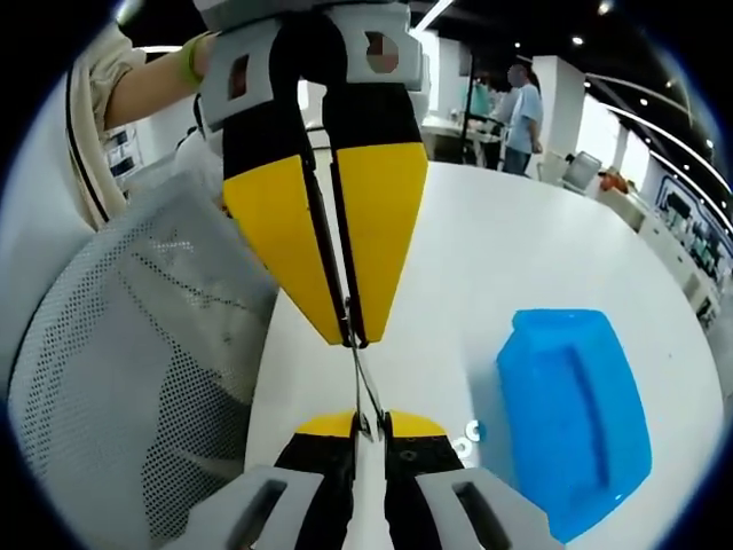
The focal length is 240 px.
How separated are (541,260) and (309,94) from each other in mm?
4616

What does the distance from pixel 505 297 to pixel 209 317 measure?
296 millimetres

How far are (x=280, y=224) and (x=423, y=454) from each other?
7.8 centimetres

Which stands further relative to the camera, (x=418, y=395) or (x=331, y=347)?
(x=331, y=347)

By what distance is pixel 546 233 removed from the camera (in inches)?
13.72

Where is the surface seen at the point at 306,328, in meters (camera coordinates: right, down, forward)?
(-0.056, 0.030, 0.208)

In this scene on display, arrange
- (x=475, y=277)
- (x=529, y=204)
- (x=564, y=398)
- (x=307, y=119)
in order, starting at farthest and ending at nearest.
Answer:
(x=307, y=119) → (x=529, y=204) → (x=475, y=277) → (x=564, y=398)

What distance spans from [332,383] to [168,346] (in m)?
0.135

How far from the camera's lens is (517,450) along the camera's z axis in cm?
12.3

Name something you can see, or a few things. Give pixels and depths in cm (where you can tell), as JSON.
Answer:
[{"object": "washers", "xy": [470, 435], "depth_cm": 14.1}, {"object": "blue container", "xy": [577, 411]}, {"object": "tweezers", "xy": [360, 377]}, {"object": "bench", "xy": [458, 265], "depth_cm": 27.1}]

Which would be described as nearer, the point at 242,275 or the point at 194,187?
the point at 194,187

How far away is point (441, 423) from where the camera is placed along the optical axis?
15.0cm

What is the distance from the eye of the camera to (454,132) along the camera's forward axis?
152.9cm

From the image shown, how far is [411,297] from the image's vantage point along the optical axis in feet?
0.773

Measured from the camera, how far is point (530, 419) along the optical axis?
0.118m

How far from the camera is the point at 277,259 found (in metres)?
0.051

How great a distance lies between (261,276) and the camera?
234mm

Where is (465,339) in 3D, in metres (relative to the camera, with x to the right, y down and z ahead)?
(0.084, 0.040, 0.200)
